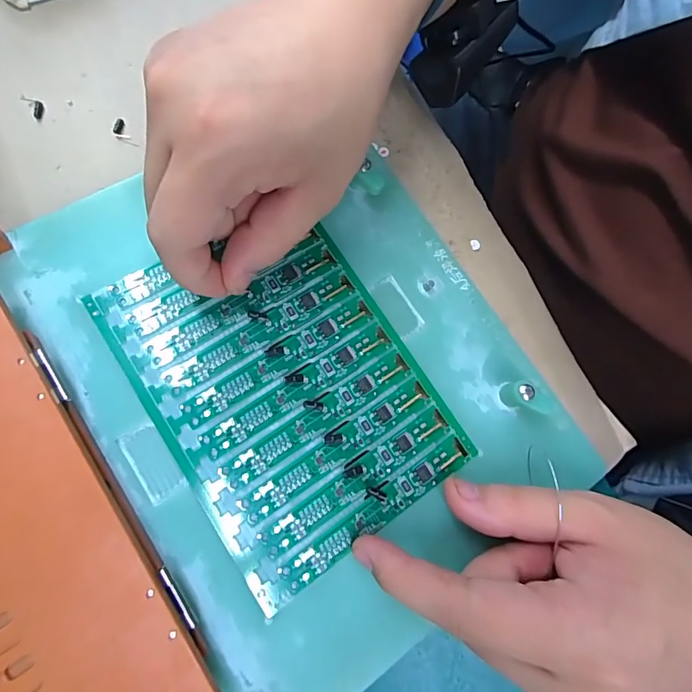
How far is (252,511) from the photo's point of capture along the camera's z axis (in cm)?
19.7

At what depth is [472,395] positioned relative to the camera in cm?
23.2

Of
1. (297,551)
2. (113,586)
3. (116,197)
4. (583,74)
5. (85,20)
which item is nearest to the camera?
(113,586)

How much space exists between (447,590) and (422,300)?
134 millimetres

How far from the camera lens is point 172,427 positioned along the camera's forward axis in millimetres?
200

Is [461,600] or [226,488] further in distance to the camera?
[226,488]

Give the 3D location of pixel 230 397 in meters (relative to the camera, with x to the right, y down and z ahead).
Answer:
(-0.054, 0.024, 0.207)

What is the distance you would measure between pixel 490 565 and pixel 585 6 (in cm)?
40.9

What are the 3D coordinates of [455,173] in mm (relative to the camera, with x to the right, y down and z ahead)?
(66, -105, 272)

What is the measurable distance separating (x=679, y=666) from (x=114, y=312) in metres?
0.26

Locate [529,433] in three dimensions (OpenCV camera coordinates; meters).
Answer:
(0.093, 0.044, 0.233)

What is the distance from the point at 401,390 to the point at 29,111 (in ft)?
0.89

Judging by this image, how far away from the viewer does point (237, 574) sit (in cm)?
19.0

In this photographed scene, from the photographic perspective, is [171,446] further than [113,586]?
Yes

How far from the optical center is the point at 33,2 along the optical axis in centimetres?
26.5

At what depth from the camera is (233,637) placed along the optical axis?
7.26 inches

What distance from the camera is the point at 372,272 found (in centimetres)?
23.8

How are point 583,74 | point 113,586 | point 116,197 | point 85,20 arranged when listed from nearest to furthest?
point 113,586, point 116,197, point 85,20, point 583,74

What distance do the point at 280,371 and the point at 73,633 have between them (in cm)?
12.4

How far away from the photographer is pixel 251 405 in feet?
0.68

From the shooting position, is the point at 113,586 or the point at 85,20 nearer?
the point at 113,586

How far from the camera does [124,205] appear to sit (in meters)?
0.22
